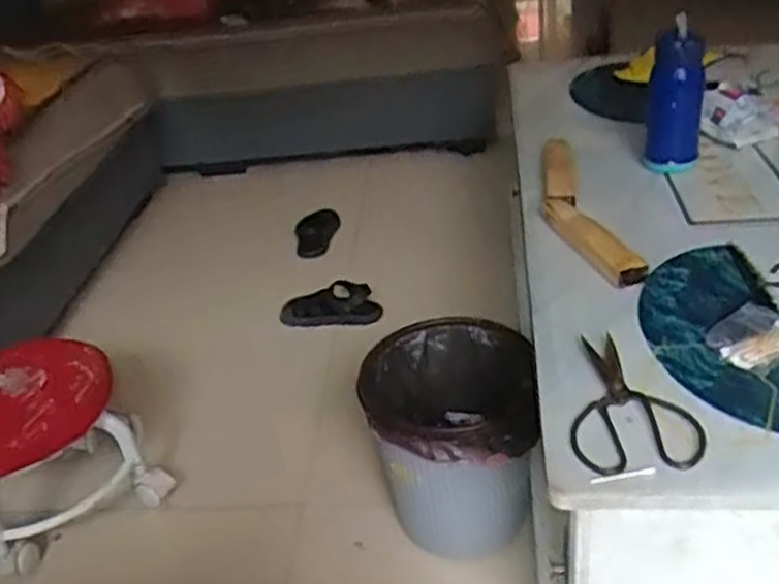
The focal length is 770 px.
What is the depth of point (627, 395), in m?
0.744
